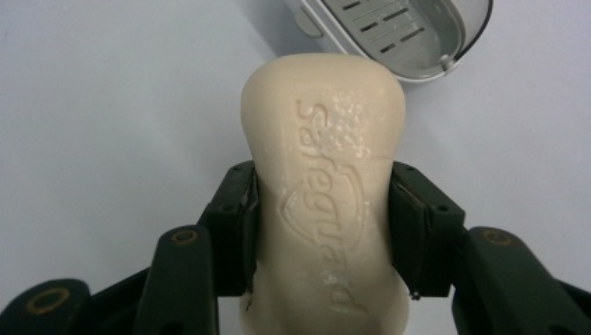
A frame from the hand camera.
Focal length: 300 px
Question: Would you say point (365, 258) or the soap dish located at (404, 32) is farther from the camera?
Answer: soap dish located at (404, 32)

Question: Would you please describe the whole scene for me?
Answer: A dark gripper reaches in from the bottom of the view, with a jaw on each side of a cream-coloured bar of soap marked "Safeguard". Behind it, near the top, is part of a grey and white container with a slotted tray, which looks like a soap dish. The background is a plain, pale surface.

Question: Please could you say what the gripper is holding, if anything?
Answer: A cream-coloured bar of soap.

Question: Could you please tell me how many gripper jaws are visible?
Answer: Two jaws.

